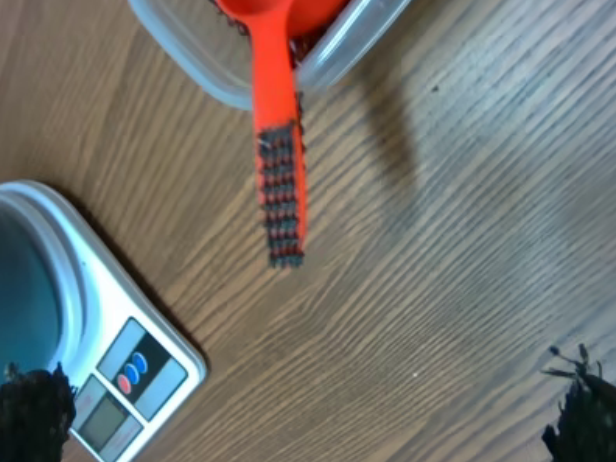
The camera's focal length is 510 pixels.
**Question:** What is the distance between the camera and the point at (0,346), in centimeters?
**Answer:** About 29.3 cm.

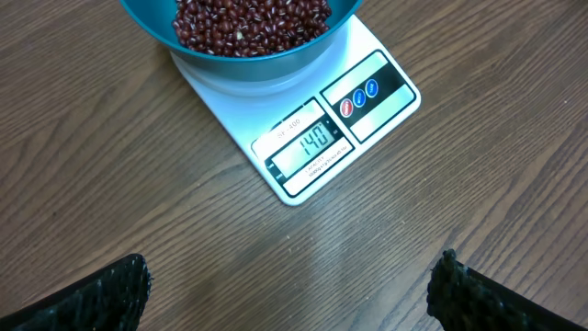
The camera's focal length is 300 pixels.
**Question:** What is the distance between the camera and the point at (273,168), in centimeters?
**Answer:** About 24.0 cm.

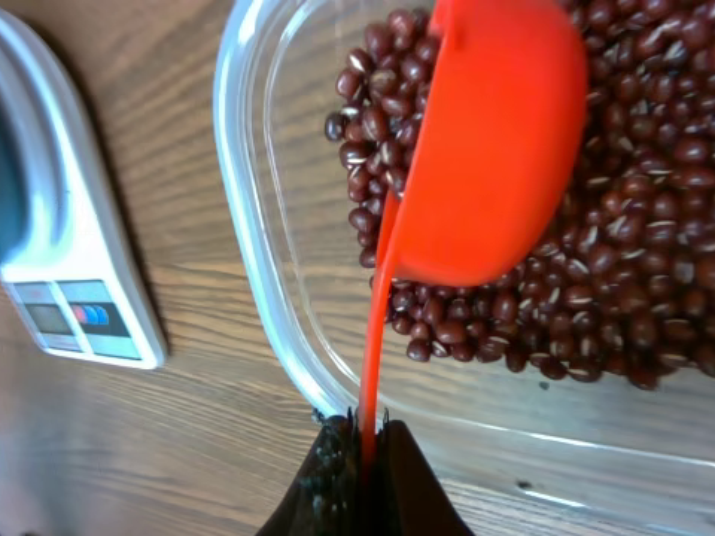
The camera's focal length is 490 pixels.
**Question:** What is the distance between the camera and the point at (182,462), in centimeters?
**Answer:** About 34.2 cm.

